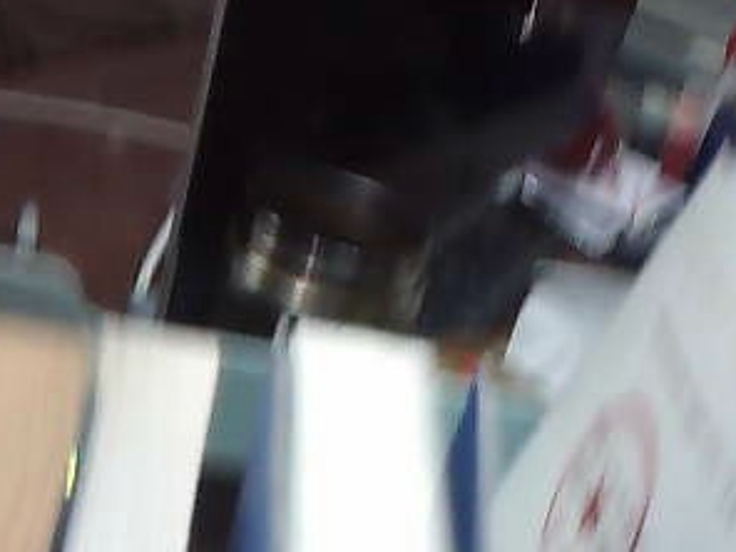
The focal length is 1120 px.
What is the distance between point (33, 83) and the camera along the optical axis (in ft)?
3.09

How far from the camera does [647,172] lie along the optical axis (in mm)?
866

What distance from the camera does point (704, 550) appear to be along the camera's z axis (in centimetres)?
18.2

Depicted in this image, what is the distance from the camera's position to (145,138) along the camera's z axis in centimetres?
90.7

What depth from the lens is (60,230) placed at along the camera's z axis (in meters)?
0.76

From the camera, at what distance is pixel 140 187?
835 millimetres

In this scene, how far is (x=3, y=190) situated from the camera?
789 mm

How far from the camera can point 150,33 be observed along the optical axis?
1.09 metres
